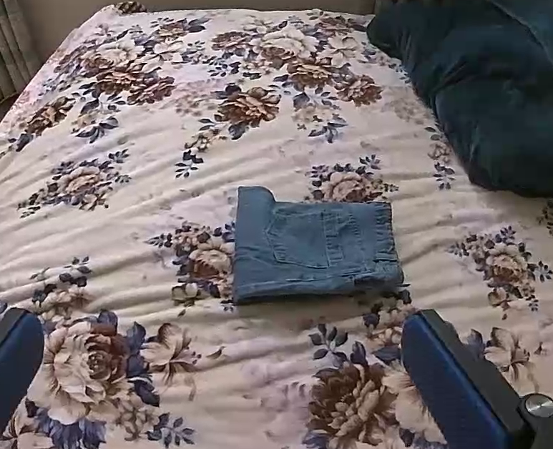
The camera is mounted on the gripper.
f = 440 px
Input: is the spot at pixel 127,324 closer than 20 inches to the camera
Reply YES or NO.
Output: NO.
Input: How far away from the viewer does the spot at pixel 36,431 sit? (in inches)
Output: Maybe 19.7 inches.
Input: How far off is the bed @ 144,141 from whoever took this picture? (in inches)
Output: Somewhere near 35.4 inches.
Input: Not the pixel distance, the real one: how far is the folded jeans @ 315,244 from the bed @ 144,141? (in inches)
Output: Estimated: 17.5 inches.
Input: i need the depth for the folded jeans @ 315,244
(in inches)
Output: About 28.1 inches.
